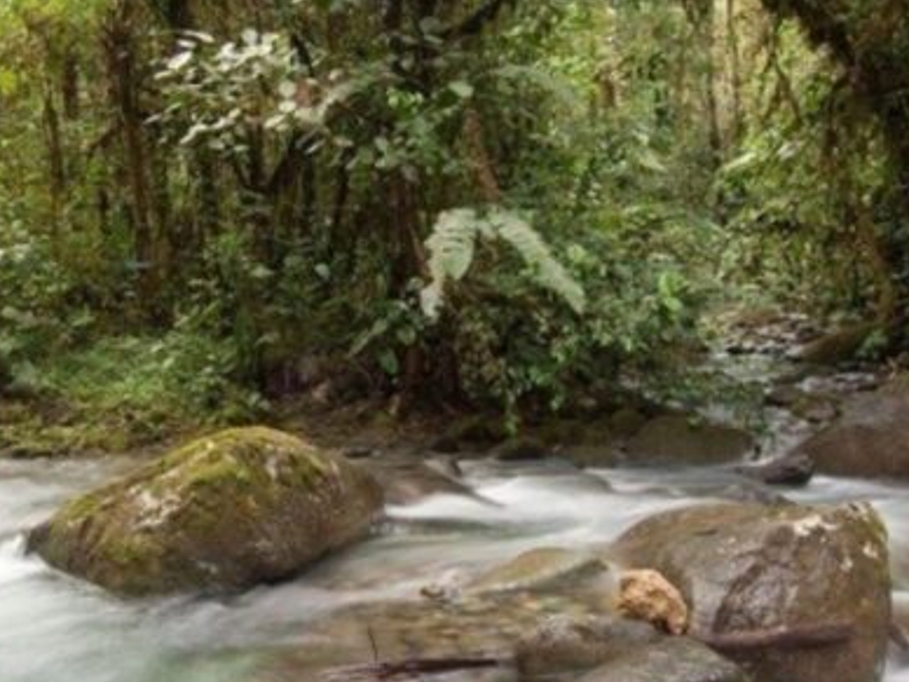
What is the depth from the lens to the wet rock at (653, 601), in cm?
462.7
